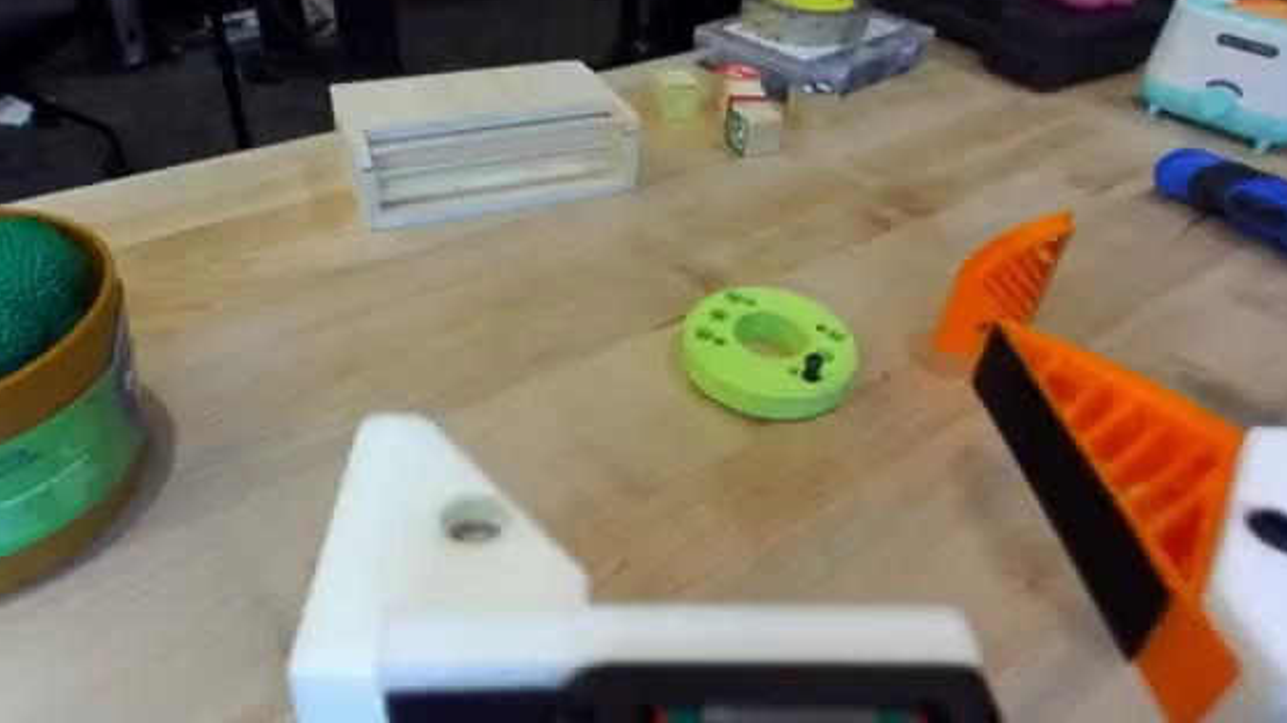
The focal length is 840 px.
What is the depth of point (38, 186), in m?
2.262
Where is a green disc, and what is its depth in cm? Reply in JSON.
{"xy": [766, 341], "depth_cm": 45.7}
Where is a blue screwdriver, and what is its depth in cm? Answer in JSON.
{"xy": [1281, 212], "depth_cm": 54.3}
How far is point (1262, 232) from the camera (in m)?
0.557
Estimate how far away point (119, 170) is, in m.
2.324
